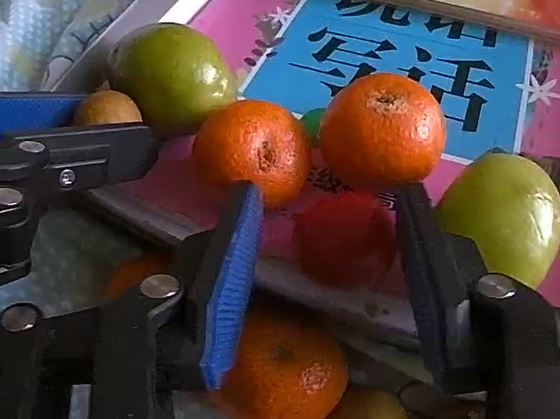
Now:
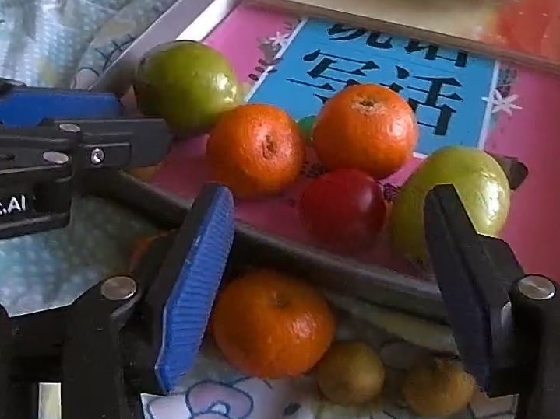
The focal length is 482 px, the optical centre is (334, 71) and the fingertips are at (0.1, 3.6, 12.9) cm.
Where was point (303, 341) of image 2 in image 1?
[311, 398]
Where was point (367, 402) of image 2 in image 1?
out of view
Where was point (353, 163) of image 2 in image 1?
[370, 172]
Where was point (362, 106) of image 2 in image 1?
[380, 103]
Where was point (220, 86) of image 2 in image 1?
[207, 79]
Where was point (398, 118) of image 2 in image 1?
[423, 118]
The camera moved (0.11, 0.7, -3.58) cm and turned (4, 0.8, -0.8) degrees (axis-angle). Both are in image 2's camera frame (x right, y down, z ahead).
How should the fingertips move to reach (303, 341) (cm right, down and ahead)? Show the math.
In image 1: (311, 398)
Lens distortion: too large to triangulate
Depth ≈ 13.3 cm
Right of the camera ≈ -1.0 cm
Down from the camera ≈ 8.4 cm
Offset = (right, down, depth) − fingertips = (-1.0, 8.4, 13.3) − (0.1, 3.6, 12.9) = (-1.1, 4.8, 0.4) cm
Is that point where the fingertips would close? no
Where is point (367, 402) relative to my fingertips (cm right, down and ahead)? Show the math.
In image 1: out of view, so can't triangulate
Depth ≈ 13.7 cm
Right of the camera ≈ 1.1 cm
Down from the camera ≈ 11.4 cm
Offset = (right, down, depth) − fingertips = (1.1, 11.4, 13.7) − (0.1, 3.6, 12.9) = (1.0, 7.8, 0.8) cm
Is that point where the fingertips would close? no
